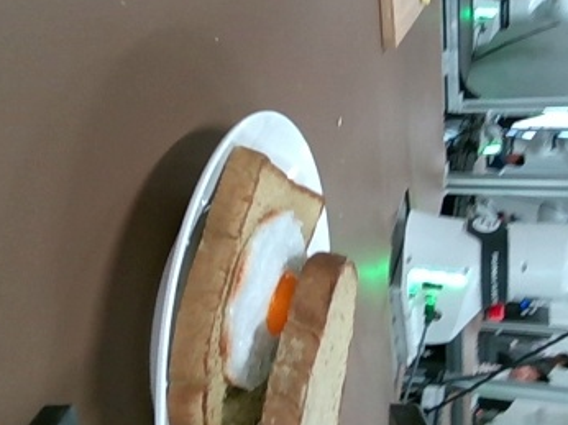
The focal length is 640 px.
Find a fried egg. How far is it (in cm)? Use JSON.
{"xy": [273, 256], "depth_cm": 30.7}
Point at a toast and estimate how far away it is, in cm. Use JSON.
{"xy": [214, 415], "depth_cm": 28.8}
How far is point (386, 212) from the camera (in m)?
0.82
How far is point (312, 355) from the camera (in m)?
0.28
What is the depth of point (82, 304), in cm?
23.6
